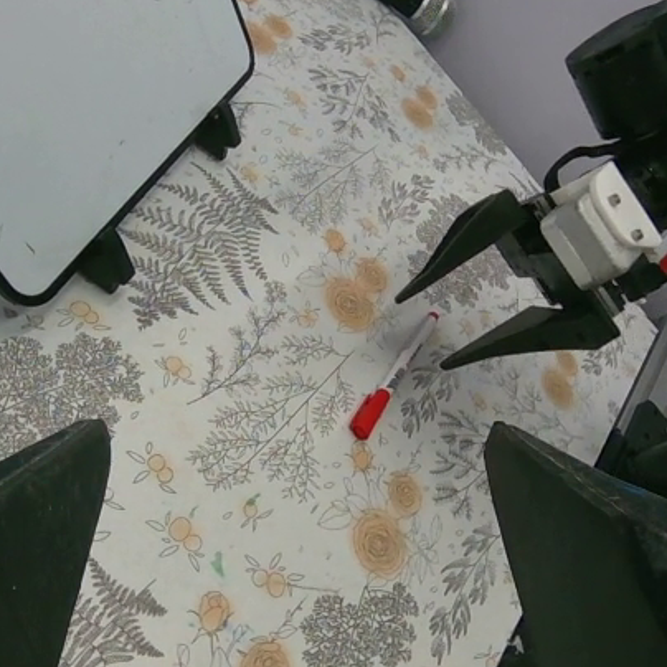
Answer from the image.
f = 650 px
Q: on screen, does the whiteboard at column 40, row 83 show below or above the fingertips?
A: In the 2D image, the whiteboard at column 40, row 83 is above the fingertips.
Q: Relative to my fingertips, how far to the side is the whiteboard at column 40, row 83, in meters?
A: Best guess: 0.131 meters to the left.
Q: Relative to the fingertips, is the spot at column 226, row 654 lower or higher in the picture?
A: In the picture, the spot at column 226, row 654 appears lower than the fingertips.
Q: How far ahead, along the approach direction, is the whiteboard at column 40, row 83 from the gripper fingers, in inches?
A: 8.9 inches more.
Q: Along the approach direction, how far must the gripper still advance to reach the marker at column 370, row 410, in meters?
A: Approximately 0.166 meters.
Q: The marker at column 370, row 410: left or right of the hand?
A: Easy: right.
